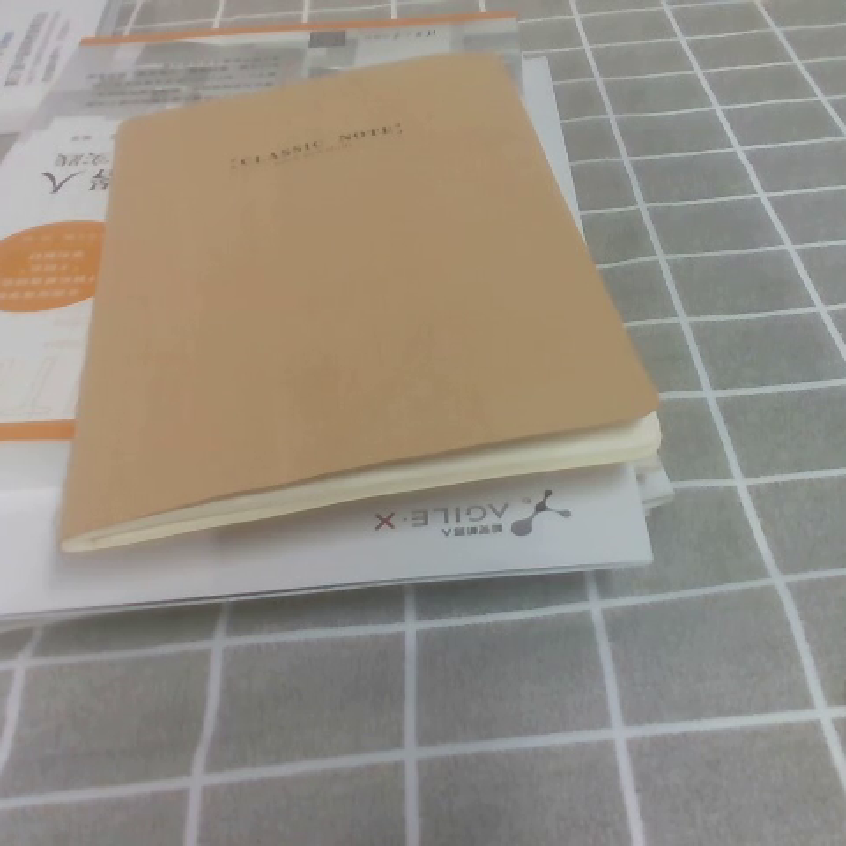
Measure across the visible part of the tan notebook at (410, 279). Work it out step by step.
Actual span ~ 13.8 cm
Edge pixels: (91, 330), (587, 251)
Span in pixels = sqrt((587 - 91)**2 + (330 - 251)**2) = 502 px
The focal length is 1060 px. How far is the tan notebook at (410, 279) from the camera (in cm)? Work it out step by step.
Depth = focal length * actual span / span in pixels = 1060 * 13.8 / 502 = 29.1 cm
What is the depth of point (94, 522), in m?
0.241
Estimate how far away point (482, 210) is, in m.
0.315
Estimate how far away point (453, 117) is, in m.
0.356
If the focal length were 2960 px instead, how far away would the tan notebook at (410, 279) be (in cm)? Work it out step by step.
Depth = focal length * actual span / span in pixels = 2960 * 13.8 / 502 = 81.4 cm
